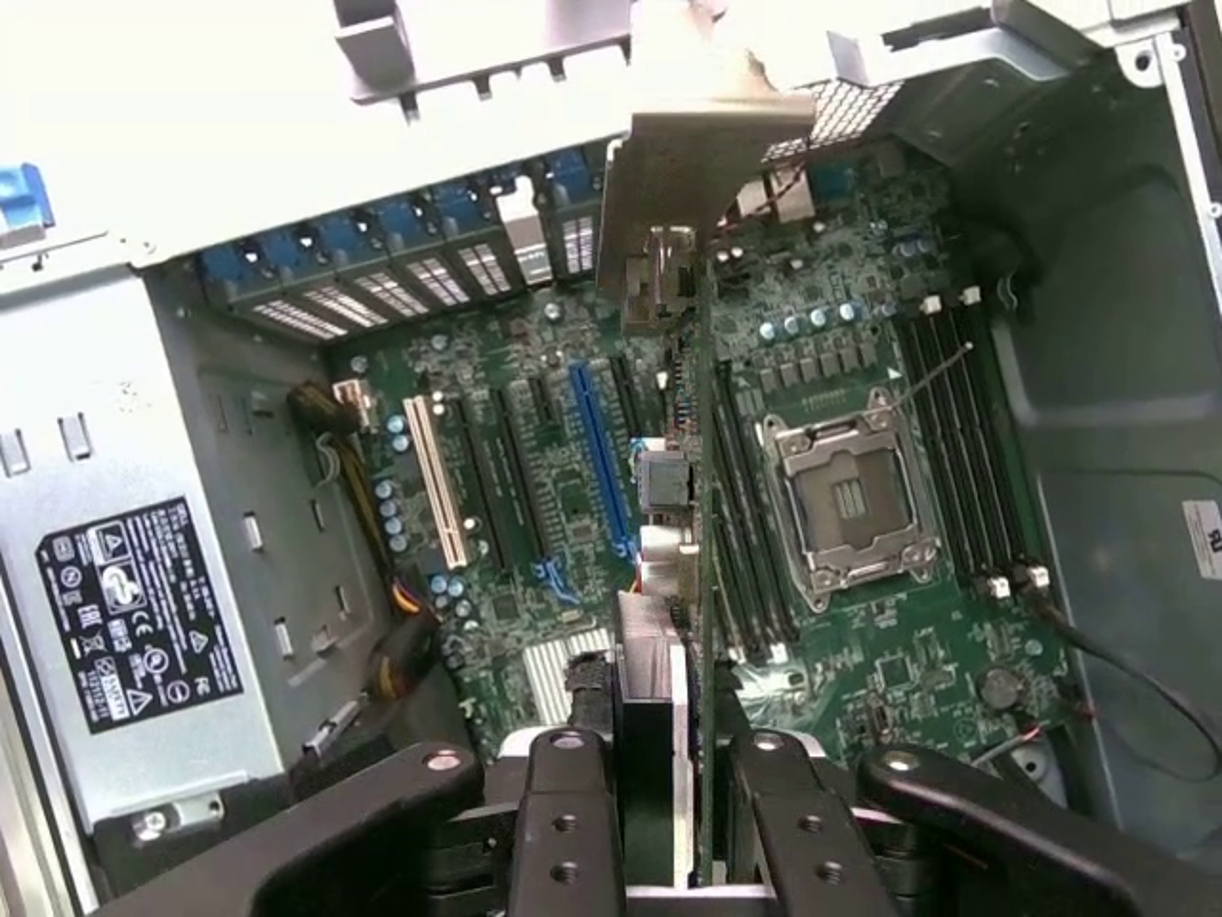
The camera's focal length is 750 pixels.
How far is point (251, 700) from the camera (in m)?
0.236
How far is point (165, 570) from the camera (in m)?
0.234
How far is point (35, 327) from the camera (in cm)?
23.2
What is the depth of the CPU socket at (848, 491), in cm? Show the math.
True span ≈ 8.2 cm
Opposite edges: (831, 421), (870, 579)
Span in the image = √((870 − 831)² + (579 − 421)²) = 163 px
Depth = focal length × true span ÷ span in the image = 750 × 8.2 ÷ 163 = 37.7 cm
